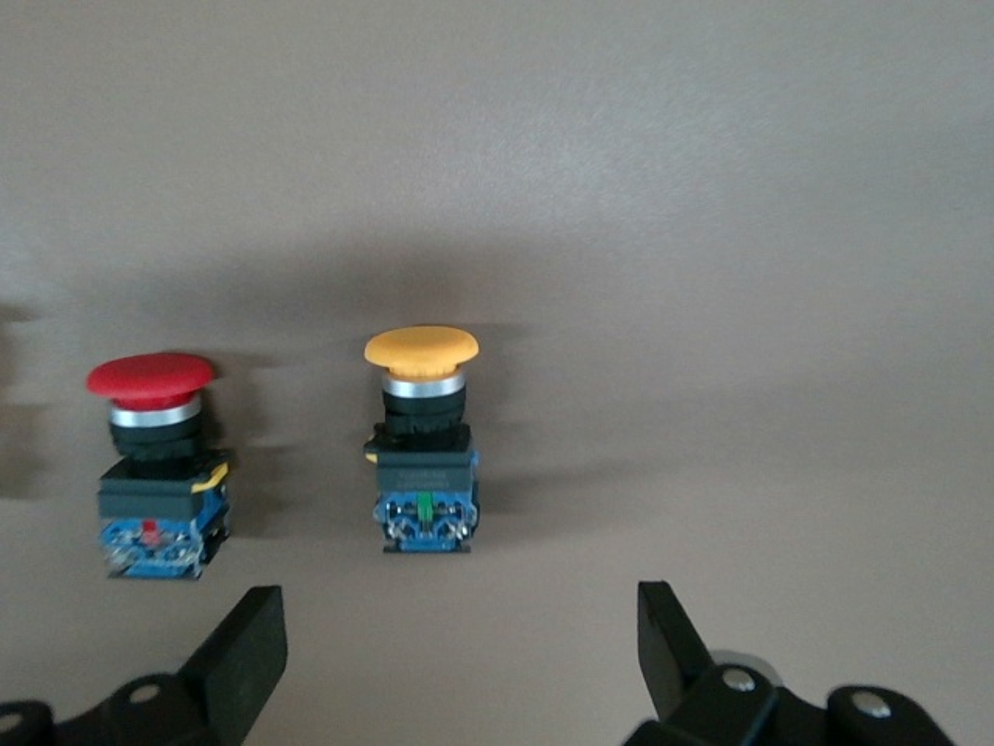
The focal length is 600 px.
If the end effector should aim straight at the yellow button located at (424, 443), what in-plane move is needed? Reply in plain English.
To aim the arm at the yellow button located at (424, 443), jog it 0.6 in to the left and 1.2 in up.
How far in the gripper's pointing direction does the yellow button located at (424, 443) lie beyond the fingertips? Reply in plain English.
The approach-axis offset between the TCP and the yellow button located at (424, 443) is 2.0 in.
